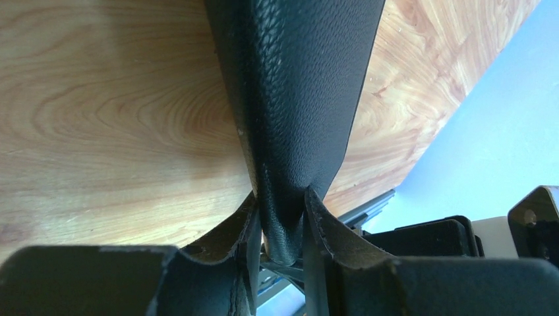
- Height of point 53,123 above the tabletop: 0.000 m.
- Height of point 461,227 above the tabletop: 0.114 m.
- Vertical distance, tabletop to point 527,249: 0.144 m.
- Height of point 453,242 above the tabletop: 0.115 m.
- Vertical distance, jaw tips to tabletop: 0.037 m.
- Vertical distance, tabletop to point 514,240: 0.139 m.
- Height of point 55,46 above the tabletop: 0.000 m.
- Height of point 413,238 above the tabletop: 0.098 m.
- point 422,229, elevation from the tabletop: 0.099 m.
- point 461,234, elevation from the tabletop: 0.116 m.
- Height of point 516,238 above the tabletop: 0.138 m.
